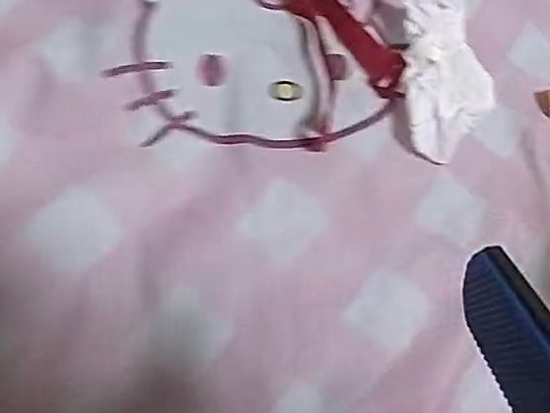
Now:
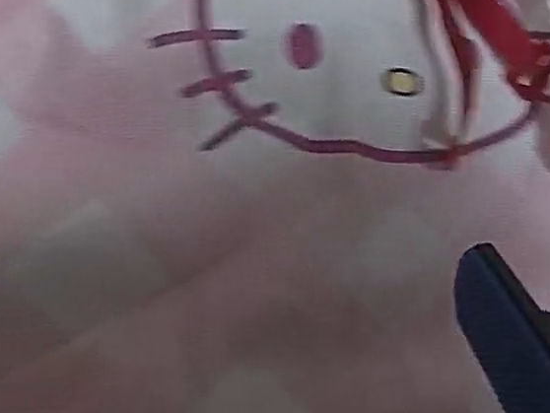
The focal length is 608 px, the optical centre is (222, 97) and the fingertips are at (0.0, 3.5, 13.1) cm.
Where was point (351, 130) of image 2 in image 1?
[247, 127]
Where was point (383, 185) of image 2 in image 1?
[272, 165]
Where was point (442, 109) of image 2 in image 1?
[317, 108]
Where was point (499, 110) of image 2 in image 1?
[362, 106]
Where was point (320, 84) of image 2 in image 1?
[225, 96]
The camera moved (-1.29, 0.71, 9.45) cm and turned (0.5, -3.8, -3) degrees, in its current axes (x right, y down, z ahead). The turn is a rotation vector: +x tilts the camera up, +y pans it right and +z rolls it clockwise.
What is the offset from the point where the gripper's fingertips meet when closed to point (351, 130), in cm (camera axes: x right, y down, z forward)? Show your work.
In image 1: (247, 127)
Lens distortion: small
With the camera's turn undone = (247, 127) rotated by (-0.5, 3.8, 3) degrees = (286, 135)
Disparity in x = 286 - 351 = -65 px
Pixels from centre = 286 - 222 = 64 px
Depth = (focal length * move right - pixels from centre * move ahead) / disparity = (608 * (-1.29) - 64 * 9.45) / (-65) = (-784.32 - 604.8) / (-65) = -1389.12 / (-65) = 21.4 cm
Right of the camera = (x - centre x) * depth / focal length = (351 - 222) * 21.4 / 608 = 4.5 cm
Down from the camera = (y - centre y) * depth / focal length = (130 - 97) * 21.4 / 608 = 1.2 cm
From the fingertips = (right, down, depth) - fingertips = (4.5, 1.2, 21.4) - (0.0, 3.5, 13.1) = (4.5, -2.3, 8.3) cm
Between the fingers? no
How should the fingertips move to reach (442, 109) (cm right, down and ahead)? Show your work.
In image 1: (317, 108)
Lens distortion: too large to triangulate
Depth by eye: about 21.6 cm
Right of the camera: about 8.2 cm
Down from the camera: about 0.5 cm
From the fingertips = (right, down, depth) - fingertips = (8.2, 0.5, 21.6) - (0.0, 3.5, 13.1) = (8.2, -3.0, 8.5) cm
Between the fingers? no
